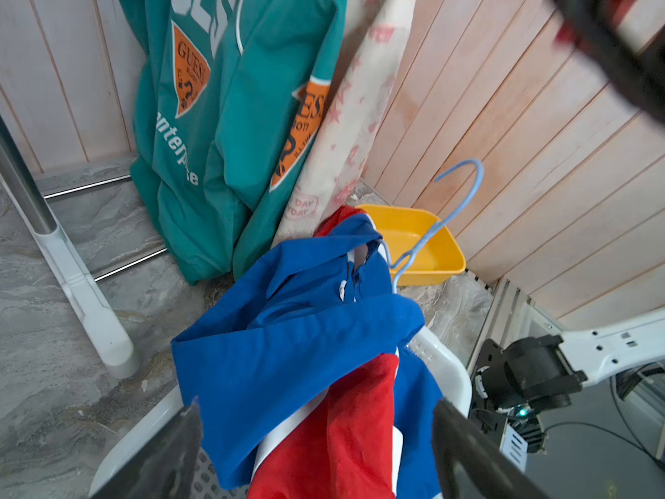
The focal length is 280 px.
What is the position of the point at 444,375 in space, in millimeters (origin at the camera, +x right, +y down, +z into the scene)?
(147, 157, 375)

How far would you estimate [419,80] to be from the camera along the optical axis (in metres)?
0.657

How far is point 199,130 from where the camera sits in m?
0.325

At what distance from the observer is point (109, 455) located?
0.669ft

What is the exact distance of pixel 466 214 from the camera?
2.344ft

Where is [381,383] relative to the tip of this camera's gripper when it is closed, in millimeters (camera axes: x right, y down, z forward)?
(40, 38, 107)

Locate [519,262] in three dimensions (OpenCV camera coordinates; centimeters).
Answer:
(44.0, 2.9, 68.8)

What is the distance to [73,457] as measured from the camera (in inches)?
10.39

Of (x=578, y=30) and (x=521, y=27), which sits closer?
(x=578, y=30)

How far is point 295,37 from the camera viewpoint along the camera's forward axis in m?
0.204

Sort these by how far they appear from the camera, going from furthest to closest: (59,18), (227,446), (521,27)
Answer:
(521,27) > (59,18) > (227,446)

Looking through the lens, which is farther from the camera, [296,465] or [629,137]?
[629,137]

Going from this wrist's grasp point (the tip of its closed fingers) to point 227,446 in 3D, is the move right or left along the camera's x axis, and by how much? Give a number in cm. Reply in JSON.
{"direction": "left", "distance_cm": 7.1}

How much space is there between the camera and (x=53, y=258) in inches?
12.71

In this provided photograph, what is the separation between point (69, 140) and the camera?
1.500 feet

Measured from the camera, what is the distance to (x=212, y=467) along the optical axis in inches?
11.71

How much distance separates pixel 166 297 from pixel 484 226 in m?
0.692

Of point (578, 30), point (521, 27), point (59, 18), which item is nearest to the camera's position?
point (59, 18)

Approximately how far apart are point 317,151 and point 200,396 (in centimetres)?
21.5

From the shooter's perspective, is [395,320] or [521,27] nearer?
[395,320]

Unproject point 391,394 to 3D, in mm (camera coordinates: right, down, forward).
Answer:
(42, 97, 201)

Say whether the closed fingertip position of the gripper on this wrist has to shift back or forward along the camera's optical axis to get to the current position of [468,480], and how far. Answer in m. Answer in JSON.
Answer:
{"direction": "back", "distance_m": 0.019}

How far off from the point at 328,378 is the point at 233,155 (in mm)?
192

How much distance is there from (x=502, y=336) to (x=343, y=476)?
52.6 centimetres

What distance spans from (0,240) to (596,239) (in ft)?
3.293

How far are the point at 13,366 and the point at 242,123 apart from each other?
1.175ft

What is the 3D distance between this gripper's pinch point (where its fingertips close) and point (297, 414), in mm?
156
